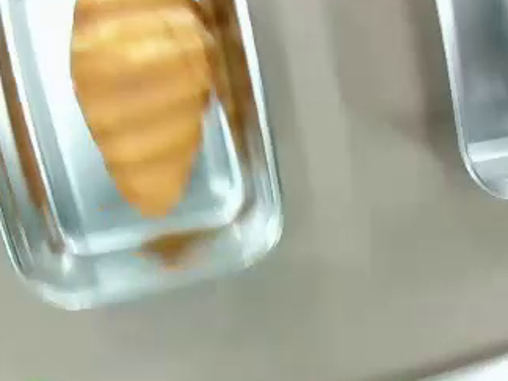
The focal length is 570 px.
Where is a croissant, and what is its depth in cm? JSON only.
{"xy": [141, 39], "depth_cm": 23.9}
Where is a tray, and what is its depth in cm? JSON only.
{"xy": [82, 246], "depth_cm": 29.8}
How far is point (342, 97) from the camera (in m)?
0.30
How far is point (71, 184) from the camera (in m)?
0.30
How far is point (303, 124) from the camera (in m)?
0.30
